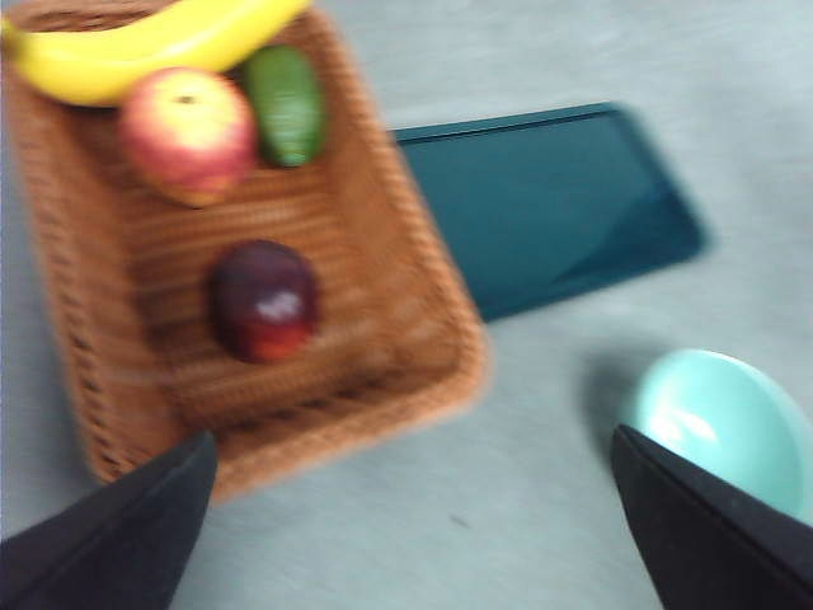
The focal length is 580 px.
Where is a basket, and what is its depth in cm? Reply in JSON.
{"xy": [394, 361], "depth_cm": 35.3}
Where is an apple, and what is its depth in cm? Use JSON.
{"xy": [187, 130], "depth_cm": 30.3}
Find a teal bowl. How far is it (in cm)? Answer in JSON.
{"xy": [701, 403], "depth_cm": 41.1}
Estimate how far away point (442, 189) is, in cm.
43.3
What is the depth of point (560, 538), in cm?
34.6
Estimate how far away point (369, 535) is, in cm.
31.7
